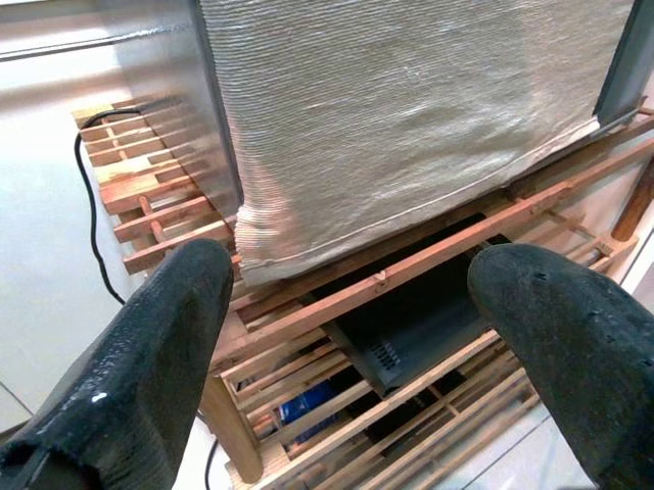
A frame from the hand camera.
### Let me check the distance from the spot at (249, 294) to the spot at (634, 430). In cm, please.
roughly 22.8 cm

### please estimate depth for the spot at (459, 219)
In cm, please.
roughly 33.9 cm

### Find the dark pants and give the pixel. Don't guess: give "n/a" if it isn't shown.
n/a

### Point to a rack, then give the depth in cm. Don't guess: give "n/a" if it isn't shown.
(410, 265), 29.0 cm

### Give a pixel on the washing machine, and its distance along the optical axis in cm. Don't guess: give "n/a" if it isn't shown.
n/a

